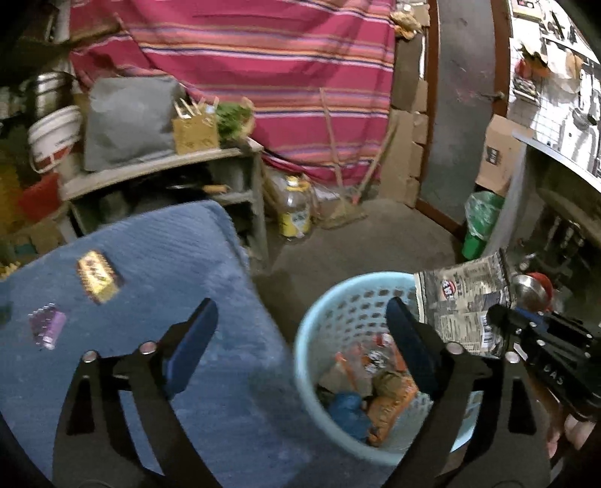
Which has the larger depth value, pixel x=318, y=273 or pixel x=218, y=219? pixel x=318, y=273
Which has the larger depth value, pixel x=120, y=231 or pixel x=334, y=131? pixel x=334, y=131
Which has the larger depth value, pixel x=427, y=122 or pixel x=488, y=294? pixel x=427, y=122
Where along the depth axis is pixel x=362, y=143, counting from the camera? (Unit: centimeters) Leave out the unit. 138.5
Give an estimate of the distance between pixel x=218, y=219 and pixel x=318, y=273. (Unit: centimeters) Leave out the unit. 66.4
